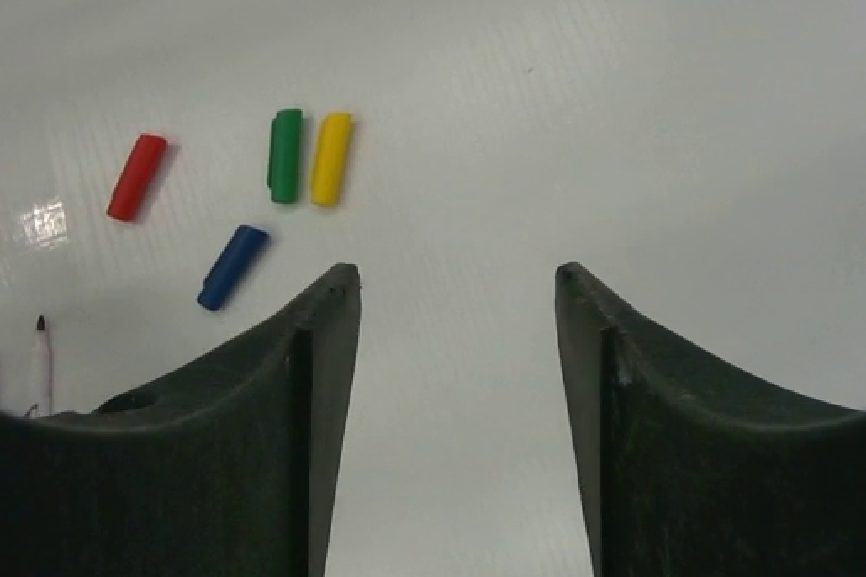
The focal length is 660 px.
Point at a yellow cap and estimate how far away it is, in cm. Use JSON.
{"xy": [328, 165], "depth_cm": 29.1}
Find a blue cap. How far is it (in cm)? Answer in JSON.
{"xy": [246, 243], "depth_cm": 28.8}
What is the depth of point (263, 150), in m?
0.30
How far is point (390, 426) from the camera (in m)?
0.28
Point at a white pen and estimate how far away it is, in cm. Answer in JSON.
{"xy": [41, 402], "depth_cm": 28.9}
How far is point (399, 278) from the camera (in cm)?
29.1
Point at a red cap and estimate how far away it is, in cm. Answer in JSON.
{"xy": [150, 148], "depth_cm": 29.7}
